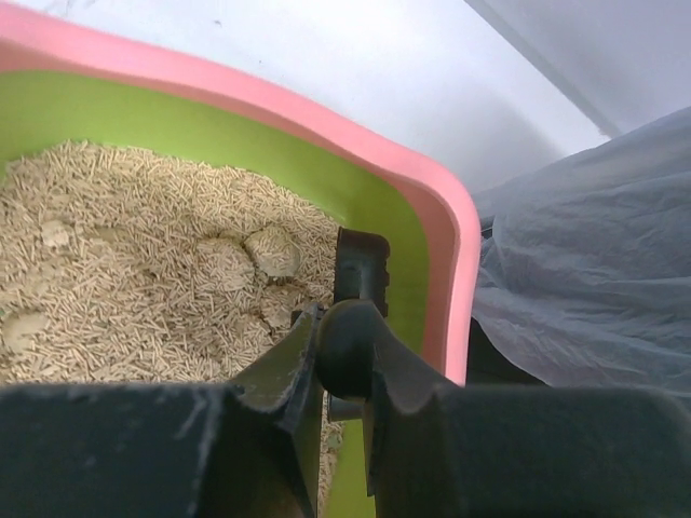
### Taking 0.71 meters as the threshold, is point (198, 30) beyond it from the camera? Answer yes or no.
No

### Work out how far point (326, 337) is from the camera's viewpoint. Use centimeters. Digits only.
11.1

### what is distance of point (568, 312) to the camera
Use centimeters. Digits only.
17.3

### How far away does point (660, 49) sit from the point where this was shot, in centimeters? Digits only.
36.3

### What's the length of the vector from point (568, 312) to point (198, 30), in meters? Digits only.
0.302

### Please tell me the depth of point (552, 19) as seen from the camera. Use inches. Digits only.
15.3

